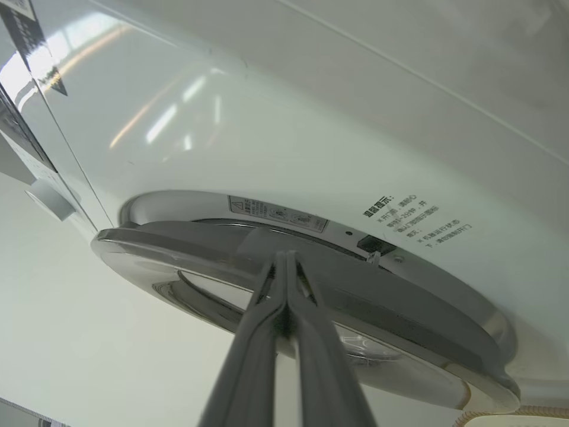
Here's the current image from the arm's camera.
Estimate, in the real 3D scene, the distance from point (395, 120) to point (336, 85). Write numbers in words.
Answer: One inch
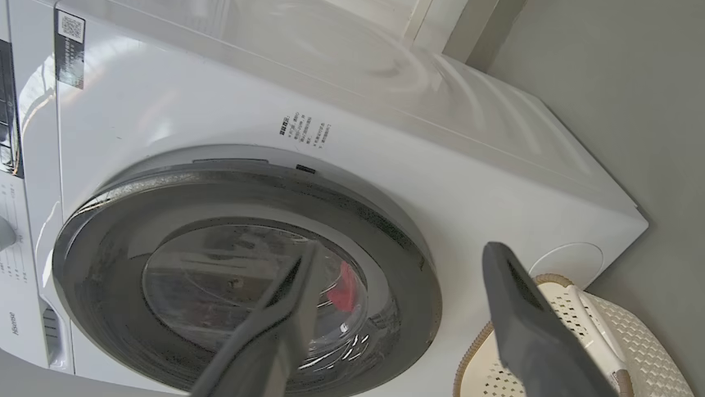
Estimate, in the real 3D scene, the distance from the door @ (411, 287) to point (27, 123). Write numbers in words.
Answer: Seventeen inches
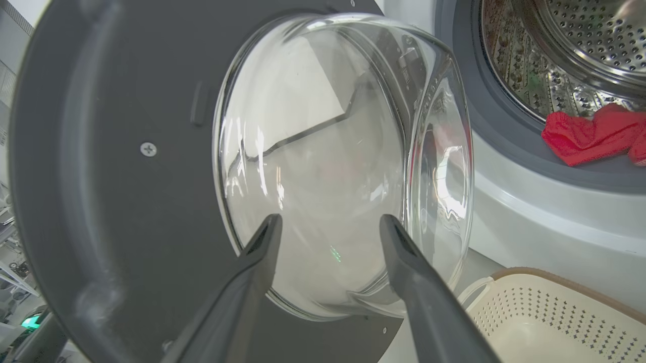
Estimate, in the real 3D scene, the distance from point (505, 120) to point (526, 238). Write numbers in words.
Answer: Eight inches
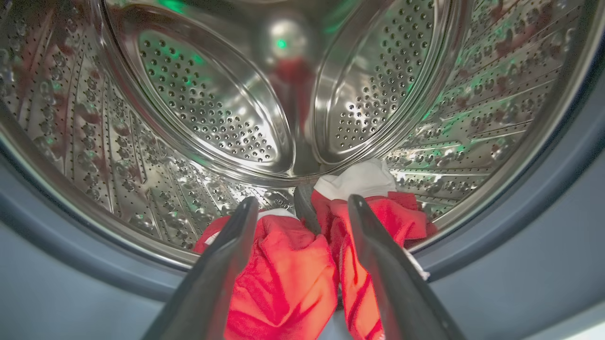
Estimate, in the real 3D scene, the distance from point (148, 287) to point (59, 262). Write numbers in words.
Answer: Two inches
